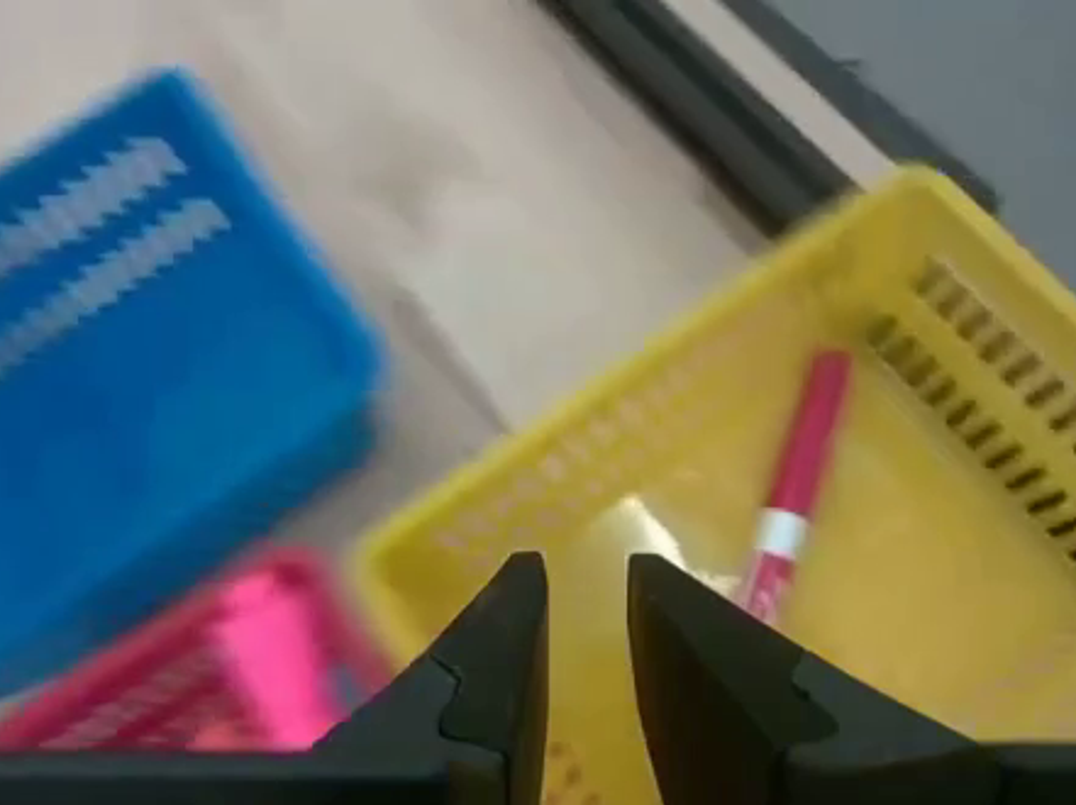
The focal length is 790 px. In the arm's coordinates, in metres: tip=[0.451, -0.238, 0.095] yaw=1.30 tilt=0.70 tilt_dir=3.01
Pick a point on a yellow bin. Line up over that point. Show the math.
Yellow bin: pixel (996, 489)
Where the gripper would land: (595, 641)
Offset right in the picture ≈ 0.100 m
Offset up in the picture ≈ 0.035 m
Picture right, in the arm's axes = (cos(yaw), sin(yaw)) = (cos(1.30), sin(1.30)) = (0.267, 0.964)
Picture up, in the arm's axes = (-sin(yaw), cos(yaw)) = (-0.964, 0.267)
Move = offset right × picture right + offset up × picture up = 0.100 × (0.267, 0.964) + 0.035 × (-0.964, 0.267) = (-0.007, 0.106) m
Goal = tip + move = (0.451, -0.238) + (-0.007, 0.106) = (0.444, -0.132) m
Length of the move = √((-0.007)² + 0.106²) = 0.106 m
Lined up to begin with (within 0.02 m)? 0.106 ≥ 0.02, so no
